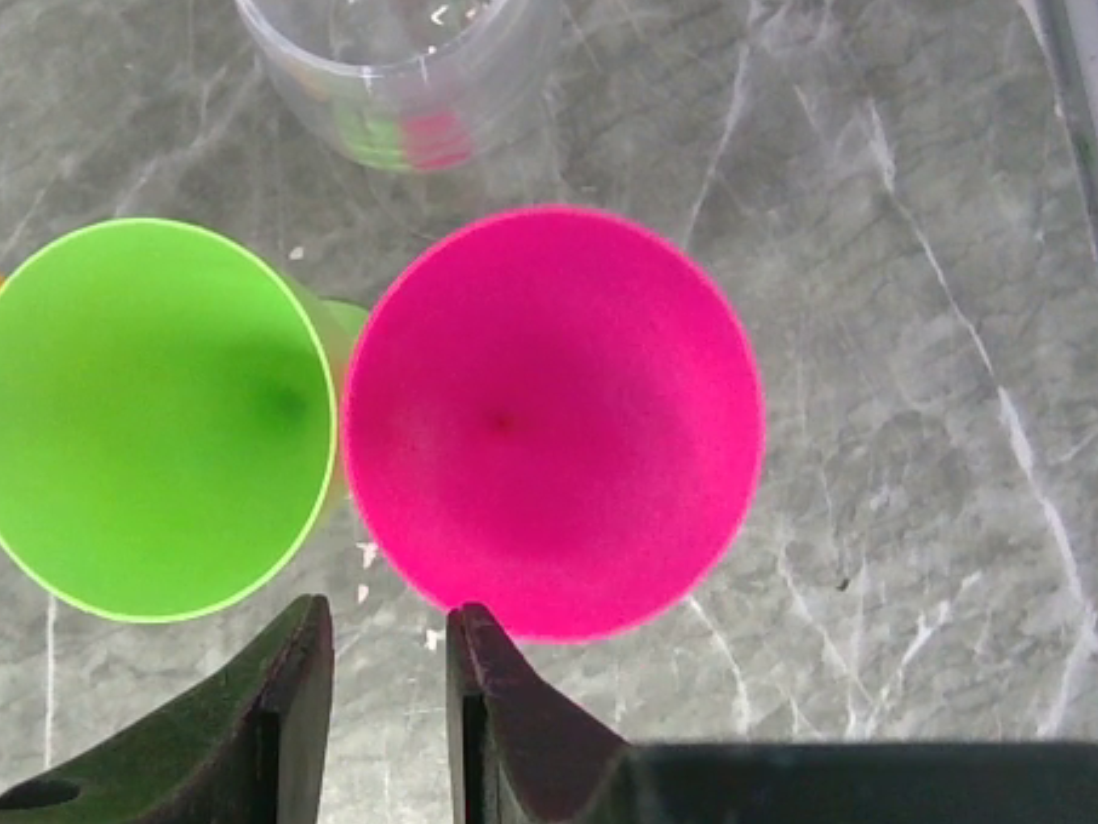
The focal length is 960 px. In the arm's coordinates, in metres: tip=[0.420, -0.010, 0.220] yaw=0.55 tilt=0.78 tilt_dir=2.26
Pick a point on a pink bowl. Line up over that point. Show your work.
Pink bowl: pixel (556, 398)
Spot straight below the gripper: (447, 550)
Error right in the image ≈ 0.022 m
Error up in the image ≈ 0.032 m
Image right, in the arm's axes = (cos(yaw), sin(yaw)) = (cos(0.55), sin(0.55)) = (0.853, 0.523)
Image up, in the arm's axes = (-sin(yaw), cos(yaw)) = (-0.523, 0.853)
Move = error right × image right + error up × image up = 0.022 × (0.853, 0.523) + 0.032 × (-0.523, 0.853) = (0.002, 0.039) m
New position = tip + move = (0.420, -0.010) + (0.002, 0.039) = (0.422, 0.029) m
Length of the move = √(0.002² + 0.039²) = 0.039 m
Lined up before the move (within 0.02 m)? 0.039 ≥ 0.02, so no
